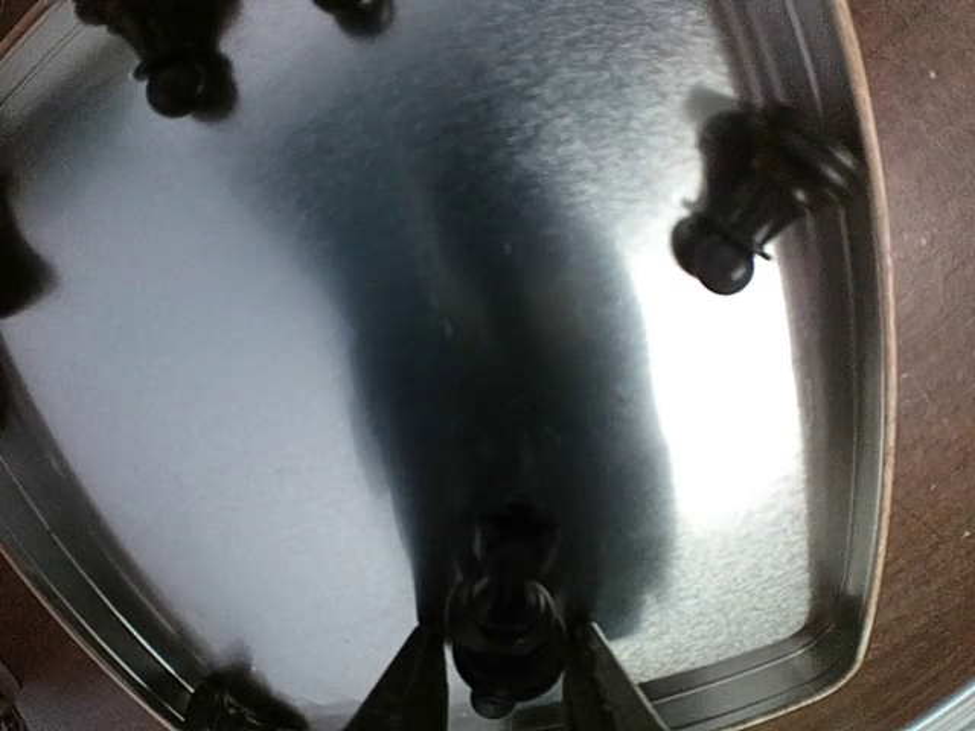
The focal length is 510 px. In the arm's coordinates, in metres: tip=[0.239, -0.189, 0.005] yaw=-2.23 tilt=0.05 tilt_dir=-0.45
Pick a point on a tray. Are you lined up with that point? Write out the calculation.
Tray: at (218, 498)
Going straight down, the gripper lands at: (506, 646)
Error right in the picture ~ -0.051 m
Error up in the picture ~ 0.034 m
Picture right, in the arm's axes = (cos(yaw), sin(yaw)) = (cos(-2.23), sin(-2.23)) = (-0.612, -0.790)
Picture up, in the arm's axes = (-sin(yaw), cos(yaw)) = (0.790, -0.612)
Move = error right * picture right + error up * picture up = -0.051 * (-0.612, -0.790) + 0.034 * (0.790, -0.612) = (0.058, 0.019) m
New position = tip + move = (0.239, -0.189) + (0.058, 0.019) = (0.297, -0.170) m
Length of the move = sqrt(0.058**2 + 0.019**2) = 0.061 m
Lined up (within 0.02 m)? 0.061 >= 0.02, so no
